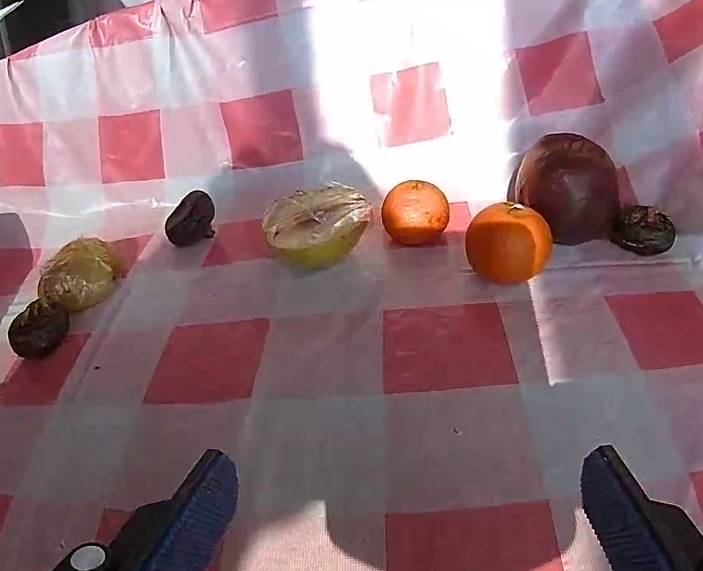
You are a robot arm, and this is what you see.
[INFO] farther target (the surface at [278, 46], the checked counter at [450, 346]): the surface at [278, 46]
[INFO] the surface at [697, 432] distance from viewpoint: 0.158 m
[INFO] the surface at [378, 516] distance from lens: 0.156 m
[INFO] how much farther the dark red apple at [568, 187] is than the surface at [617, 371]: 0.057 m
[INFO] camera depth of the surface at [472, 384]: 0.198 m
[INFO] the surface at [12, 221] depth value: 0.362 m
